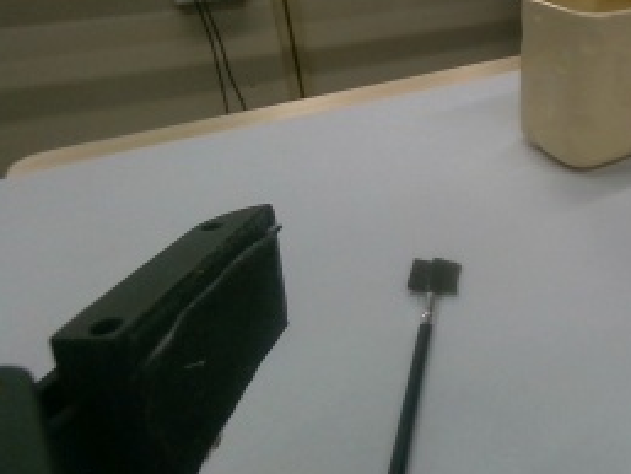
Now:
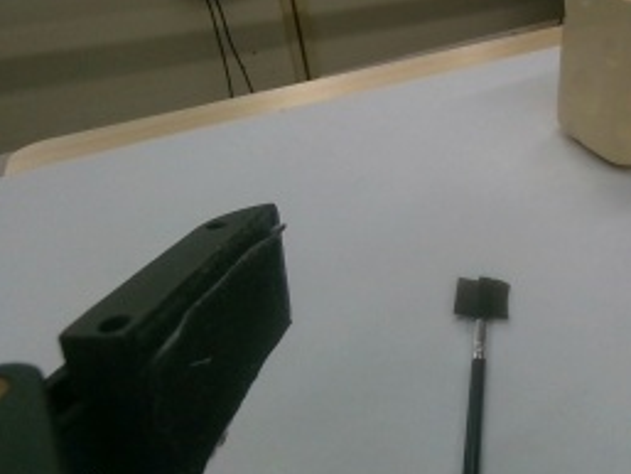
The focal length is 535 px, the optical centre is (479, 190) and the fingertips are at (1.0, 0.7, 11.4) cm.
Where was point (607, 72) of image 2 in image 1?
[558, 80]
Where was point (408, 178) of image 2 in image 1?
[381, 178]
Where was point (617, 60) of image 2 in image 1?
[566, 68]
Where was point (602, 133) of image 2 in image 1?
[558, 138]
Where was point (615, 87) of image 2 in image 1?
[566, 93]
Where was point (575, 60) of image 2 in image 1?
[531, 71]
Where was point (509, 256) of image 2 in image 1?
[464, 243]
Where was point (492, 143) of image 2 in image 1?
[460, 150]
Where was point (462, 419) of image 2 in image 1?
[405, 375]
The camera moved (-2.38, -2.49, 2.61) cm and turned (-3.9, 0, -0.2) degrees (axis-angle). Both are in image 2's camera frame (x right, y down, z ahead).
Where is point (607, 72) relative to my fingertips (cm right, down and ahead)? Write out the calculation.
In image 1: (558, 80)
Lens distortion: small
Corrected for the turn = (558, 80) rotated by (3.9, 0, 0.2) degrees = (560, 42)
Shift in x = 560 − 607 = -47 px
Pixels from centre = 560 − 479 = 81 px
Depth = (focal length × move right − pixels from centre × move ahead) / shift = (535 × (-2.38) − 81 × 2.61) / (-47) = (-1273.3 − 211.41) / (-47) = -1484.71 / (-47) = 31.6 cm
Right of the camera = (x − centre x) × depth / focal length = (607 − 479) × 31.6 / 535 = 7.6 cm
Down from the camera = (y − centre y) × depth / focal length = (72 − 190) × 31.6 / 535 = -7.0 cm
From the fingertips = (right, down, depth) − fingertips = (7.6, -7.0, 31.6) − (1.0, 0.7, 11.4) = (6.6, -7.7, 20.2) cm
Between the fingers? no
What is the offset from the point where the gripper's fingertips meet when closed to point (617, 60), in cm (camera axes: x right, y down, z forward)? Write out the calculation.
In image 1: (566, 68)
Lens distortion: small
Corrected for the turn = (566, 68) rotated by (3.9, 0, 0.2) degrees = (568, 29)
Shift in x = 568 − 617 = -49 px
Pixels from centre = 568 − 479 = 89 px
Depth = (focal length × move right − pixels from centre × move ahead) / shift = (535 × (-2.38) − 89 × 2.61) / (-49) = (-1273.3 − 232.29) / (-49) = -1505.59 / (-49) = 30.7 cm
Right of the camera = (x − centre x) × depth / focal length = (617 − 479) × 30.7 / 535 = 7.9 cm
Down from the camera = (y − centre y) × depth / focal length = (60 − 190) × 30.7 / 535 = -7.5 cm
From the fingertips = (right, down, depth) − fingertips = (7.9, -7.5, 30.7) − (1.0, 0.7, 11.4) = (6.9, -8.2, 19.3) cm
Between the fingers? no
